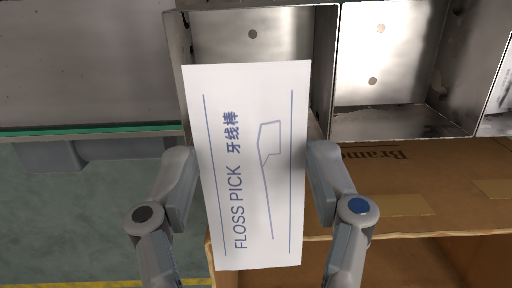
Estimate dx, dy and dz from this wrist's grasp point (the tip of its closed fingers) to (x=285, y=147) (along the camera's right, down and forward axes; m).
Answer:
(0.015, -0.009, 0.004)

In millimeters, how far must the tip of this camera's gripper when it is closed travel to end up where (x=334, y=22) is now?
192

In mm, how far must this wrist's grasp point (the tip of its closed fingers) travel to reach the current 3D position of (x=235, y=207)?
29

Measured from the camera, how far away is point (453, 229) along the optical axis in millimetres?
396

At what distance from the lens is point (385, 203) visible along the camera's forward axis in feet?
1.465

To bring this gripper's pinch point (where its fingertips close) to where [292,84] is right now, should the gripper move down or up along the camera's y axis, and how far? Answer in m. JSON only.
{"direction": "up", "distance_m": 0.033}

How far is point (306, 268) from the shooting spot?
82.8cm

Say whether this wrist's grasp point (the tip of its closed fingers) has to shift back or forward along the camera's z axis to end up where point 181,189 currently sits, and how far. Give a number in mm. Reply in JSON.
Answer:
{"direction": "back", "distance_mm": 17}

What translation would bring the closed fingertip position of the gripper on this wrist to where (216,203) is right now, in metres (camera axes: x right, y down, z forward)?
(-0.017, 0.019, 0.020)

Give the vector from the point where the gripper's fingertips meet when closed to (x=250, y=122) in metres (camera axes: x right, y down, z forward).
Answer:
(0.000, -0.019, -0.003)

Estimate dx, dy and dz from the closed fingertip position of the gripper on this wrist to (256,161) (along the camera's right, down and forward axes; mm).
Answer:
(2, -3, 5)

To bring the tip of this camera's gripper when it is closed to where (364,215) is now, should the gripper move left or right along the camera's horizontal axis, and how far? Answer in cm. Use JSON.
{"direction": "right", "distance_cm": 3.5}

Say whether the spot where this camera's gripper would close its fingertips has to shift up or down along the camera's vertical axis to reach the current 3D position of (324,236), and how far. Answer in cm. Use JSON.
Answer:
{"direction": "down", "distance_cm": 11.8}

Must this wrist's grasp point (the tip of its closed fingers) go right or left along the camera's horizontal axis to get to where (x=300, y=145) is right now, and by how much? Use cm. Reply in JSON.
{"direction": "right", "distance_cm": 2.1}

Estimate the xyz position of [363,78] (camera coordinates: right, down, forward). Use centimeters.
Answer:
(13.9, -8.5, 36.8)

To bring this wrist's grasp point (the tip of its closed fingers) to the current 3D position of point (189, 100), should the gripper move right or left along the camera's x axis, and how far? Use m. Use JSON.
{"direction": "left", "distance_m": 0.024}

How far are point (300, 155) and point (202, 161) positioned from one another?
0.142 feet

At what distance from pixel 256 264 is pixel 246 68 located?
10.8 cm

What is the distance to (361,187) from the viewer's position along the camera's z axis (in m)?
0.486
